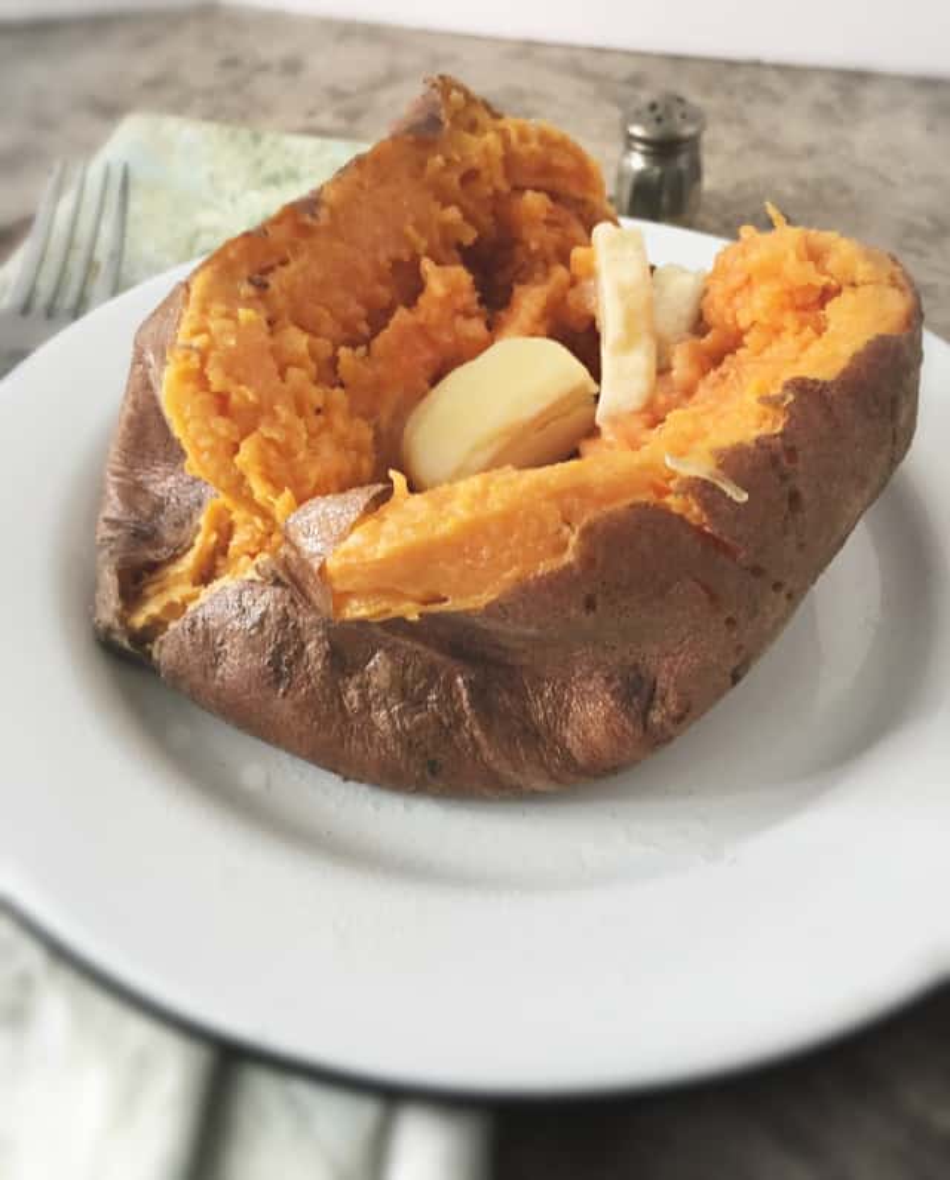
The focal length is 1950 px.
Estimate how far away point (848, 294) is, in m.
0.359
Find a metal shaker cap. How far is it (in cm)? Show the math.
Position in the image: (664, 120)
Opposite edges: (624, 123), (704, 116)
Span in pixels = √((704 − 624)² + (123 − 116)²) = 80 px
Actual span ≈ 2.2 cm
Distance from the camera = focal length × actual span ÷ span in pixels = 1950 × 2.2 ÷ 80 = 53.6 cm
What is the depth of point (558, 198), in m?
0.398
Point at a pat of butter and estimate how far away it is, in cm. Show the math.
Position in the image: (624, 321)
Opposite edges: (619, 226), (627, 413)
Span in pixels = √((627 − 619)² + (413 − 226)²) = 187 px
Actual span ≈ 3.6 cm
Distance from the camera = focal length × actual span ÷ span in pixels = 1950 × 3.6 ÷ 187 = 37.5 cm
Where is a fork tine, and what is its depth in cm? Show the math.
Position in the image: (37, 242)
Opposite edges: (17, 310), (61, 161)
Span in pixels = √((61 − 17)² + (310 − 161)²) = 155 px
Actual span ≈ 3.8 cm
Distance from the camera = focal length × actual span ÷ span in pixels = 1950 × 3.8 ÷ 155 = 47.8 cm
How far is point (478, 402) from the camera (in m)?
0.362
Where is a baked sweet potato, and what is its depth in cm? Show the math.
Position in the image: (487, 552)
Opposite edges: (101, 541), (915, 398)
Span in pixels = √((915 − 101)² + (541 − 398)²) = 826 px
Actual span ≈ 14.9 cm
Distance from the camera = focal length × actual span ÷ span in pixels = 1950 × 14.9 ÷ 826 = 35.2 cm
